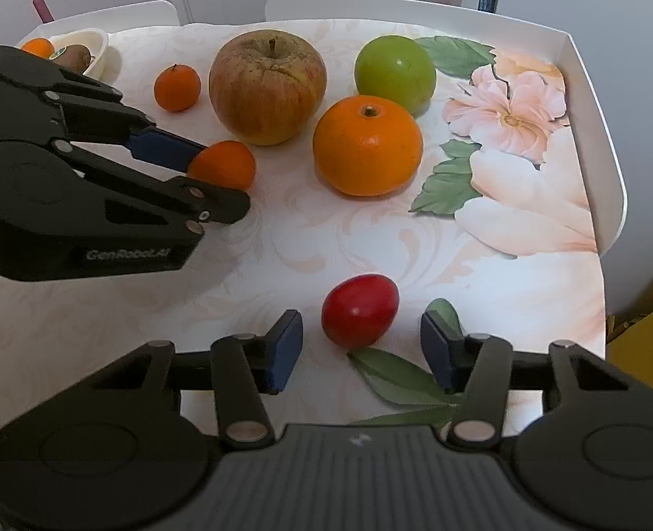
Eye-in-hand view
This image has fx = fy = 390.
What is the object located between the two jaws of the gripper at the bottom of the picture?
It is a small, oval red fruit that resembles a cherry tomato.
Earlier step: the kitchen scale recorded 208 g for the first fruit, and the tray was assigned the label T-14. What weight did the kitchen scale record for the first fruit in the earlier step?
208 g
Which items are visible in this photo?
The photo shows two black grippers, an apple, several orange fruits, a green fruit, a small red fruit and a bowl holding fruit, with a floral-patterned surface beneath them.
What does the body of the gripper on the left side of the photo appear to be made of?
It appears to be made of black plastic.
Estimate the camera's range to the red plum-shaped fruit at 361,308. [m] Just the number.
0.151
